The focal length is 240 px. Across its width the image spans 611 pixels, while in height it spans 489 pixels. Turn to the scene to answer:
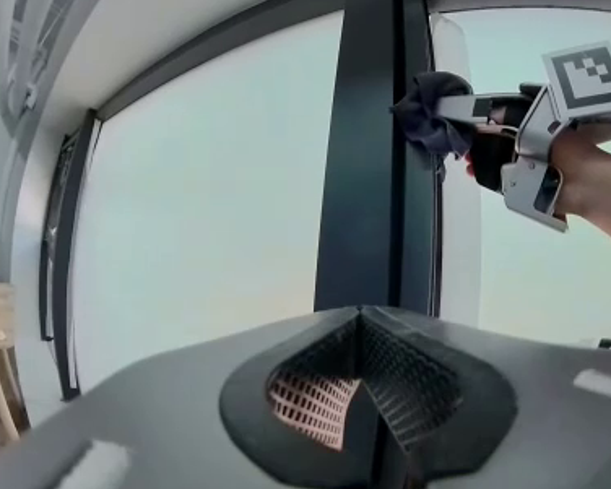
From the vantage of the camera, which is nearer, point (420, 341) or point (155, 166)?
point (420, 341)

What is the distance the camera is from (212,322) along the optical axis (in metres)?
0.67

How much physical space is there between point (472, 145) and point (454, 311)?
372 mm

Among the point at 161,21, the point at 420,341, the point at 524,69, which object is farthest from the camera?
the point at 161,21

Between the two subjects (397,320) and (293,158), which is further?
(293,158)

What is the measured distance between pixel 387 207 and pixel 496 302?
37.9 centimetres

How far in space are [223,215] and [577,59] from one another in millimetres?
673

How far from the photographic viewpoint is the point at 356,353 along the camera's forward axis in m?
0.11

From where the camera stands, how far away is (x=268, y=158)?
524mm

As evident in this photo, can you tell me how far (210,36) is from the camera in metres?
0.53

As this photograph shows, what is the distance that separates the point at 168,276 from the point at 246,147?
0.49m

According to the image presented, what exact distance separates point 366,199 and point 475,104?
5.69 inches

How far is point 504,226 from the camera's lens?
0.36m

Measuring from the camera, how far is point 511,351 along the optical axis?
0.06 m

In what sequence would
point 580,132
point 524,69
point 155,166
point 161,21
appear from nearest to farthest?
point 580,132 → point 524,69 → point 161,21 → point 155,166

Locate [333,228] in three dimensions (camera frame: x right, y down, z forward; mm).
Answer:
(29, -16, 251)

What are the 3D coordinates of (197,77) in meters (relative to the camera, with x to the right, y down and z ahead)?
(-0.379, -0.515, 0.675)

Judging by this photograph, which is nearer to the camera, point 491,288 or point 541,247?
point 541,247

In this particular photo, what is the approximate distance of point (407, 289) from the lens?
9.17 inches

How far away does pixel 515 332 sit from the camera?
387 mm

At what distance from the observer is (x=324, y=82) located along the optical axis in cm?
43.7

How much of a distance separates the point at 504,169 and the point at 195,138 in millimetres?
751

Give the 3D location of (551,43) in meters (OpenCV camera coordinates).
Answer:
(0.447, -0.363, 0.208)
